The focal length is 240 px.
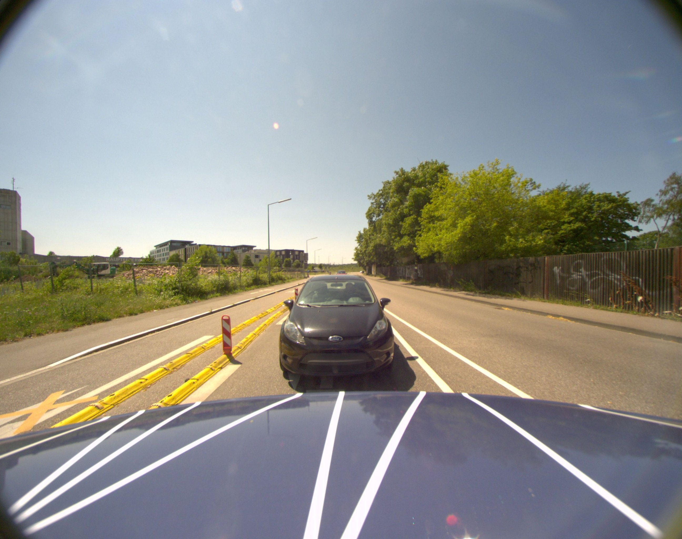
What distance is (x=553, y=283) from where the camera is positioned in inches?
417

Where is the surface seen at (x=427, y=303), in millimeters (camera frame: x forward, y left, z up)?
(12064, -4308, -1585)

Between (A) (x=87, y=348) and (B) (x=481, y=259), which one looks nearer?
(A) (x=87, y=348)

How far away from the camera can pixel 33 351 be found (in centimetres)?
519

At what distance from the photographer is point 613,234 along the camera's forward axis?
4225 centimetres

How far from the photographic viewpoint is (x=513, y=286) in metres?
12.8

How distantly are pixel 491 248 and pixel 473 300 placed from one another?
460cm

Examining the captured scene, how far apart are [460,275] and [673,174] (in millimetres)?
63313

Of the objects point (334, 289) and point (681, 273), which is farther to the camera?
point (681, 273)

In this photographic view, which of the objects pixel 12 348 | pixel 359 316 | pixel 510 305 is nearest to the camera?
pixel 359 316

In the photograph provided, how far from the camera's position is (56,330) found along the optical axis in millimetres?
6314

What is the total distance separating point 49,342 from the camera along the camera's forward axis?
5821mm

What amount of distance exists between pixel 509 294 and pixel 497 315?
527 centimetres

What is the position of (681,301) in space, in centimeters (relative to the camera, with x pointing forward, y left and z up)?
(677, -958, -84)

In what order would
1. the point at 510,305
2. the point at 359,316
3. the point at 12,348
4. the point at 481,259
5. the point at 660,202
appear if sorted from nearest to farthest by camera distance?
the point at 359,316, the point at 12,348, the point at 510,305, the point at 481,259, the point at 660,202

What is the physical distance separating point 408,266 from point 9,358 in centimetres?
2789

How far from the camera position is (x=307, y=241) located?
5307 centimetres

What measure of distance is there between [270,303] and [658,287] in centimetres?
1444

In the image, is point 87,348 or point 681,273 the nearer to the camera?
point 87,348

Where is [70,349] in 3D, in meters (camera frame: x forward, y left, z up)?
(5.25, 5.96, -1.70)

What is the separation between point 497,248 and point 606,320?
6.25 metres

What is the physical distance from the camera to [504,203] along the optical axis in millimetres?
13747

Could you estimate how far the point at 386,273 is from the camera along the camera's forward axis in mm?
42465
